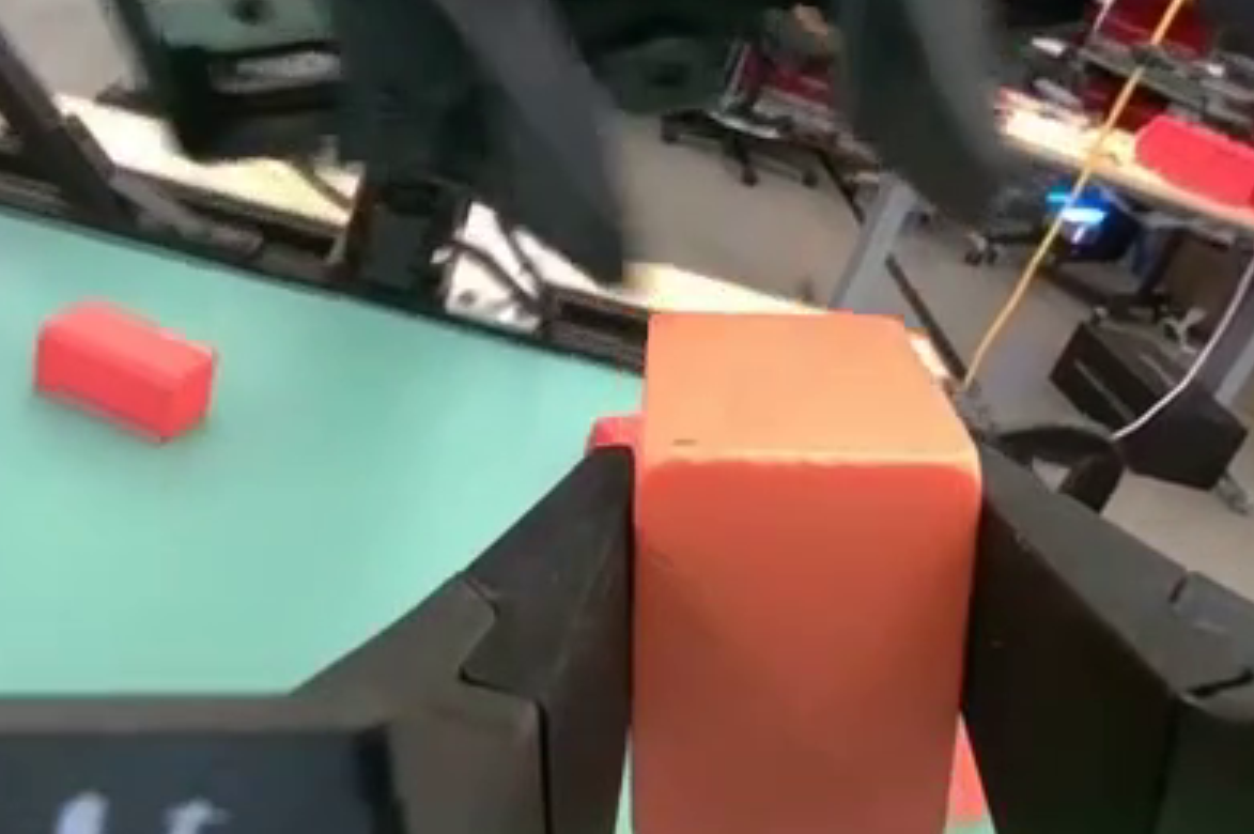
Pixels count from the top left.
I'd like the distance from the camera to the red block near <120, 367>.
About 39.0 centimetres
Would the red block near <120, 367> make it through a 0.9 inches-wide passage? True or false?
False
